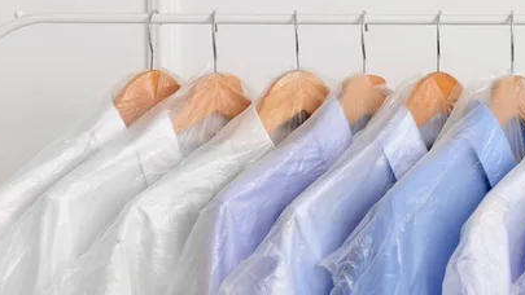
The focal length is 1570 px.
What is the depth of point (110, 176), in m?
1.743
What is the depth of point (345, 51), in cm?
222.7
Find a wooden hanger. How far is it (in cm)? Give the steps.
Location: (210, 96)
Edge pixels: (179, 133), (215, 13)
Span in pixels = √((215 − 179)² + (133 − 13)²) = 125 px
Real span ≈ 15.0 cm
Depth = focal length × real span ÷ span in pixels = 1570 × 15.0 ÷ 125 = 188.4 cm
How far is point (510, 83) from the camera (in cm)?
179.2
